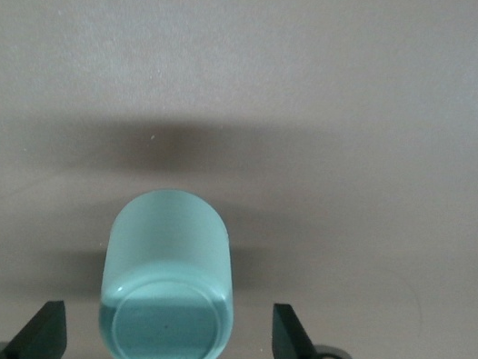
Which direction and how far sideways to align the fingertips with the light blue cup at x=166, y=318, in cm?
0.1 centimeters to the left
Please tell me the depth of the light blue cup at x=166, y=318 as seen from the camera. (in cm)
14.1 centimeters
